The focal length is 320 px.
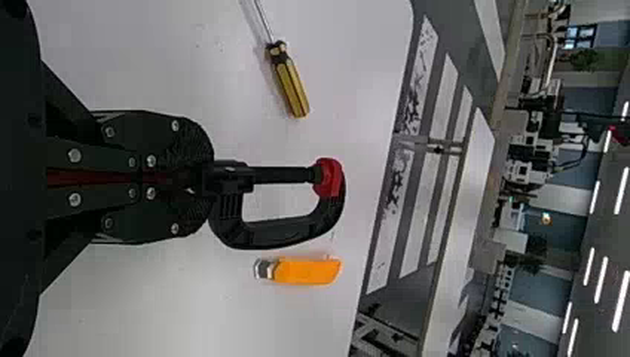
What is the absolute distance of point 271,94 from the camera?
1.046 feet

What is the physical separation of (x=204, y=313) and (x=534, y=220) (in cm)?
1267.2

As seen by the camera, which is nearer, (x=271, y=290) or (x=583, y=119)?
(x=271, y=290)

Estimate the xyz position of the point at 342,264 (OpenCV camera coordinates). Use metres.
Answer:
(0.043, 0.137, 0.506)

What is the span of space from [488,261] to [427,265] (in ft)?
8.39

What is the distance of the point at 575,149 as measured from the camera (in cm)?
936.7

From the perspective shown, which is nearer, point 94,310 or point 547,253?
point 94,310

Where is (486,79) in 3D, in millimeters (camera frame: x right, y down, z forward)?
(2540, -1445, 4745)

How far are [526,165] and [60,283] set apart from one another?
29.252ft

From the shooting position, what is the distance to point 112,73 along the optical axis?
20.4cm

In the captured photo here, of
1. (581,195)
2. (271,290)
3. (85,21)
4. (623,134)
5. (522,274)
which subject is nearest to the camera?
(85,21)

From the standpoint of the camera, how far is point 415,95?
2.60 metres

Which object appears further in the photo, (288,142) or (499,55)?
(499,55)

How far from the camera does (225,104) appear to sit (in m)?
0.28

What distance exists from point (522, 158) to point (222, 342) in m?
8.94

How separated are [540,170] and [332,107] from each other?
9417mm

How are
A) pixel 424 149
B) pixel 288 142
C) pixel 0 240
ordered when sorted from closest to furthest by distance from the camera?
pixel 0 240 → pixel 288 142 → pixel 424 149

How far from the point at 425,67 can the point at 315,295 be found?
2608 mm

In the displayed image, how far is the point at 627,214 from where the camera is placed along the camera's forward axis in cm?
697.1

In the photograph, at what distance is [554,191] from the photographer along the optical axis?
10.30 metres

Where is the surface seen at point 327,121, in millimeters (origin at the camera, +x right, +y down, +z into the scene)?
(16, -70, 403)

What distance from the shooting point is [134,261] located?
0.781 ft

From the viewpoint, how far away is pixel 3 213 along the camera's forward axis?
8.2 cm
